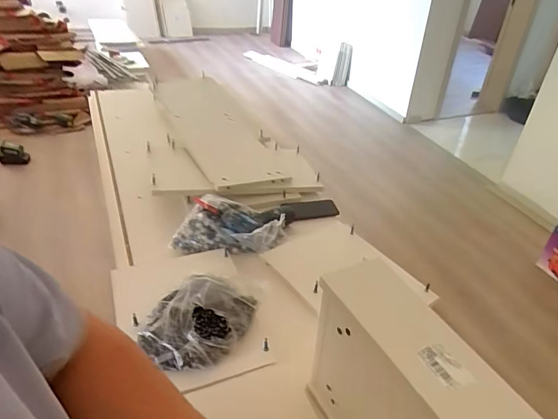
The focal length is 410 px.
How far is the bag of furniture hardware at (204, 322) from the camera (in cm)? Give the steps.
Edge pixels: (229, 281), (158, 367)
Real size ≈ 21.5 cm
Size in the image = sqrt((229 - 158)^2 + (367 - 281)^2) = 112 px
Distance = focal length * real size / size in the image = 410 * 21.5 / 112 = 78.7 cm
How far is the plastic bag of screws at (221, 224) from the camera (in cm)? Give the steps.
Edge pixels: (172, 236), (284, 234)
Real size ≈ 30.0 cm
Size in the image = sqrt((284 - 172)^2 + (236 - 234)^2) = 112 px
Distance = focal length * real size / size in the image = 410 * 30.0 / 112 = 109.8 cm
